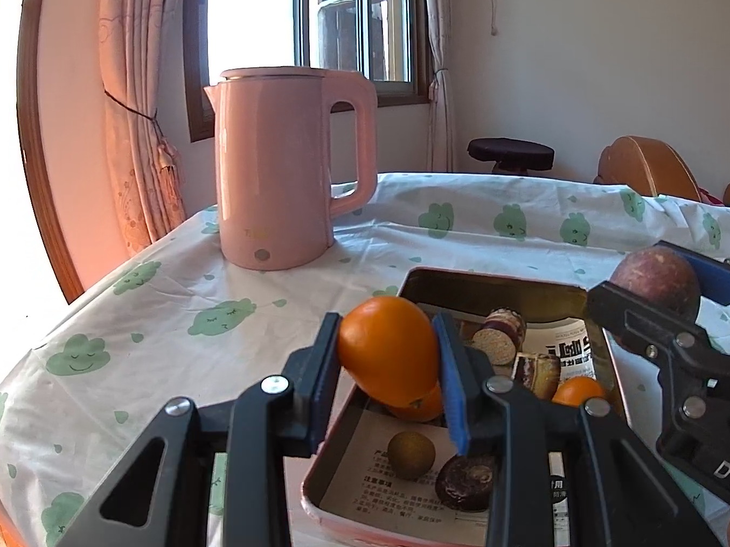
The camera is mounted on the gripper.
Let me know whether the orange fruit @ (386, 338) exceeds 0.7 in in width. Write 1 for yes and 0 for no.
1
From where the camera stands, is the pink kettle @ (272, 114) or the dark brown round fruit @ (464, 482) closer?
The dark brown round fruit, it seems.
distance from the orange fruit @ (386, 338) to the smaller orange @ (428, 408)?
9.6 cm
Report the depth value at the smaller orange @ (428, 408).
Looks like 16.5 cm.
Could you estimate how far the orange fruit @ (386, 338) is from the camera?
Roughly 9.7 cm from the viewpoint.
